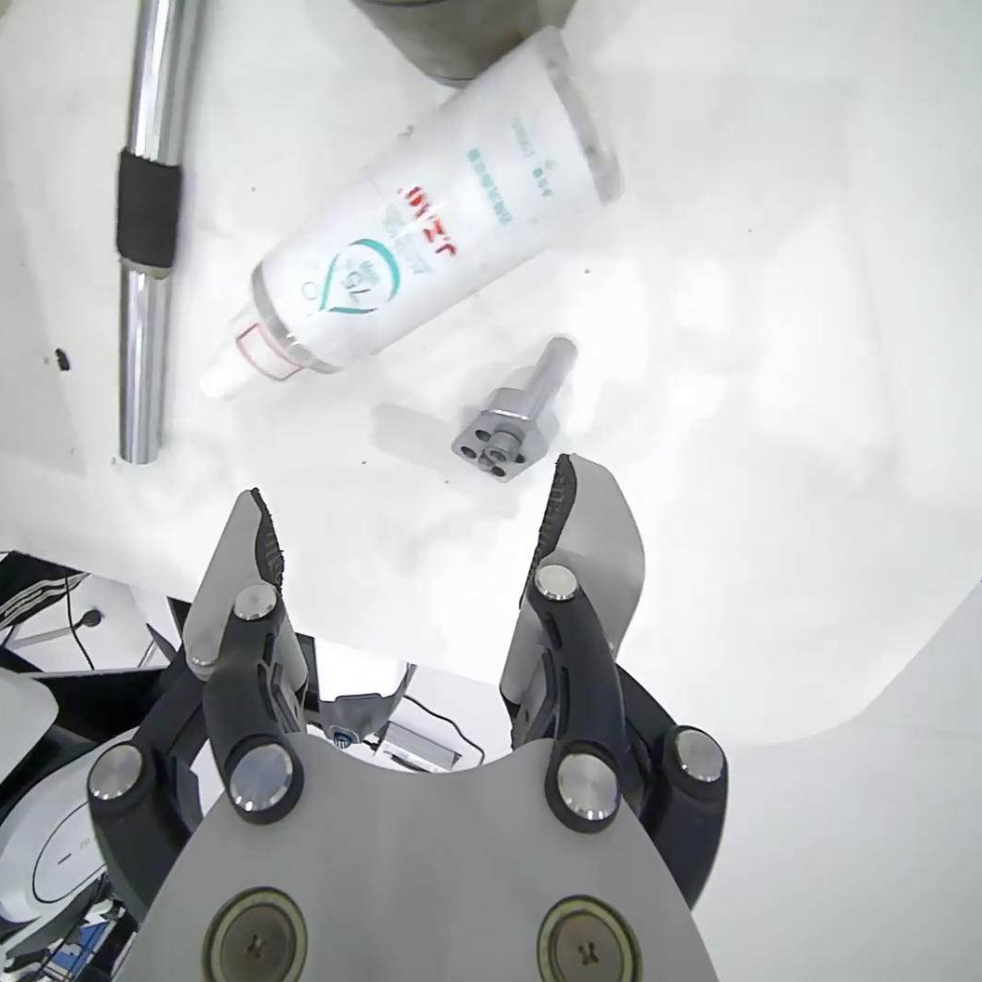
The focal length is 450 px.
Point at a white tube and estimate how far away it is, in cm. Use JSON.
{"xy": [429, 223], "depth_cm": 10.1}
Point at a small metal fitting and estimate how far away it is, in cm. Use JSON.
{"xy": [512, 415], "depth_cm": 13.5}
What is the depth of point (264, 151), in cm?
13.6
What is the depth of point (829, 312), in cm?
12.1
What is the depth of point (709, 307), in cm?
12.9
